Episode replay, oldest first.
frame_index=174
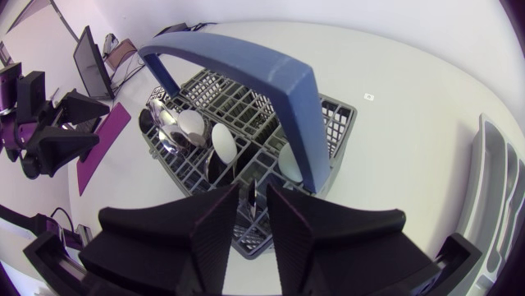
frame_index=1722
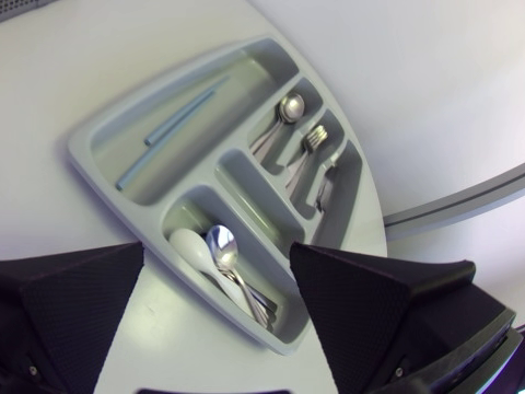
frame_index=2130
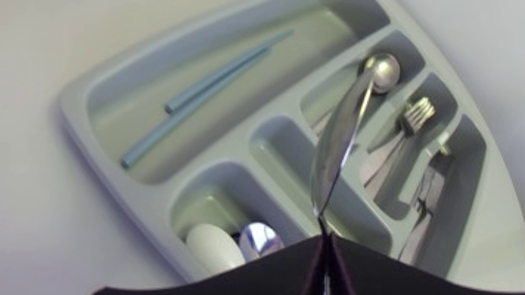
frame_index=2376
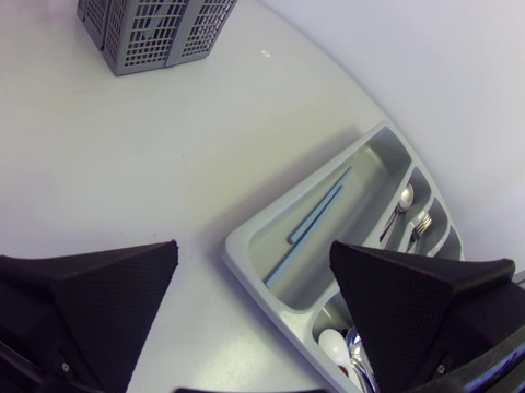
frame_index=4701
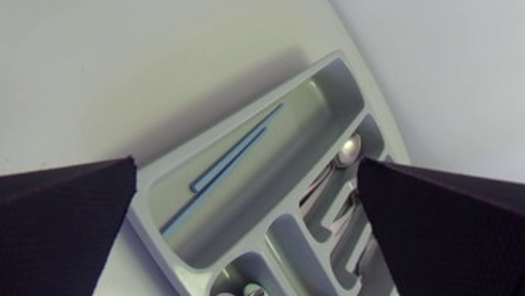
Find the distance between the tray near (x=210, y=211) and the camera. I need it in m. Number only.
0.305
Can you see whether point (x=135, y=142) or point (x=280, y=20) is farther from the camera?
point (x=280, y=20)
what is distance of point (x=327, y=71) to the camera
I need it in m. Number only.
0.475
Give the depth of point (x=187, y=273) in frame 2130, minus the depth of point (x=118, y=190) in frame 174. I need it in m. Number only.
-0.187
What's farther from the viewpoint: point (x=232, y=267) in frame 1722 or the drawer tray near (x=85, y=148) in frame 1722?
point (x=232, y=267) in frame 1722
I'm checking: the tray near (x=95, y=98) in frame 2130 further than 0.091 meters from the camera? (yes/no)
Yes
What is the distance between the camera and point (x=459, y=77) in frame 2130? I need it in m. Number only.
0.594
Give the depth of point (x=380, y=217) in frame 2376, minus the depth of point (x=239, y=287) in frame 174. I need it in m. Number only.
0.061
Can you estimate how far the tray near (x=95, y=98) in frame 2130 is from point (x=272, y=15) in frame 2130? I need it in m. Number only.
0.186
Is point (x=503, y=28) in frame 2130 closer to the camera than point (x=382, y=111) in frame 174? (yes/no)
No
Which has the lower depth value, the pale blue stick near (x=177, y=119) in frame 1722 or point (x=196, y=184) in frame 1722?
point (x=196, y=184) in frame 1722
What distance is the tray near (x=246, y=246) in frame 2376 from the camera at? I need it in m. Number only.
0.174
